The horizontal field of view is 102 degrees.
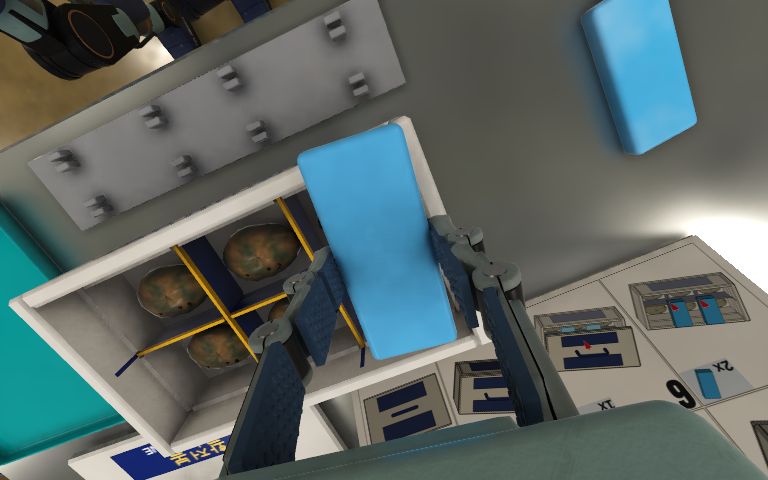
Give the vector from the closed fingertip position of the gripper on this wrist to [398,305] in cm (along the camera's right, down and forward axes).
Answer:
(0.7, 2.5, 1.5)

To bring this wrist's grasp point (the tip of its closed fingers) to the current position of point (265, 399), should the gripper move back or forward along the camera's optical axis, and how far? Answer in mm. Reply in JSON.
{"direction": "back", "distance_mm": 82}

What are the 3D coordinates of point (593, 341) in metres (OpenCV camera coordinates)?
(0.211, 0.102, 0.317)

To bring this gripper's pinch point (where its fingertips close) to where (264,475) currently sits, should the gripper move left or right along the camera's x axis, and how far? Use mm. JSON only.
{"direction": "left", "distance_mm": 21}

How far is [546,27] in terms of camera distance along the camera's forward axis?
271 millimetres

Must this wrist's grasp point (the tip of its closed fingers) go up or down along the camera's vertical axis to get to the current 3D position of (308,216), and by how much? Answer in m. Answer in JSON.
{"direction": "up", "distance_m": 0.037}

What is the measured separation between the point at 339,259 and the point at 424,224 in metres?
0.050

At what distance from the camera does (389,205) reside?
0.535 feet

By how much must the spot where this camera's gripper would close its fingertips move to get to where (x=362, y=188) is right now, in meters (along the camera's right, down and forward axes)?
(-0.012, -0.040, -0.010)

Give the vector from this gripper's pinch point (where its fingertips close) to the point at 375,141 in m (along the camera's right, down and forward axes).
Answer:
(-0.005, -0.061, -0.018)

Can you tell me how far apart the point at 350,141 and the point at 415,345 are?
0.414ft

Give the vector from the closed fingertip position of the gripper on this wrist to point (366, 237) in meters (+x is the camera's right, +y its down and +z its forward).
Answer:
(-0.010, -0.015, -0.001)

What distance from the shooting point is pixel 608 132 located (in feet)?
0.992

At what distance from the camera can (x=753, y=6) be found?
26.8 centimetres

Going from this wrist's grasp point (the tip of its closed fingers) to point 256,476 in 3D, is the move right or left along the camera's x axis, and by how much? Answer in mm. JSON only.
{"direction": "left", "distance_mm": 22}

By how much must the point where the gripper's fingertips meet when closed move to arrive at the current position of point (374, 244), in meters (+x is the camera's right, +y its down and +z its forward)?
(-0.006, -0.011, 0.001)

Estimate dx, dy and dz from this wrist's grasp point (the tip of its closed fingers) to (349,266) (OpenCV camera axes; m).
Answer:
(-0.020, 0.001, 0.005)

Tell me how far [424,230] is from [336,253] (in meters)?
0.050

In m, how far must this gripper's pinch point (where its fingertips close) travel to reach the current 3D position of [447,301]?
0.046

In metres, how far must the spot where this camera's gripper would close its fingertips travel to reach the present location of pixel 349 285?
0.026
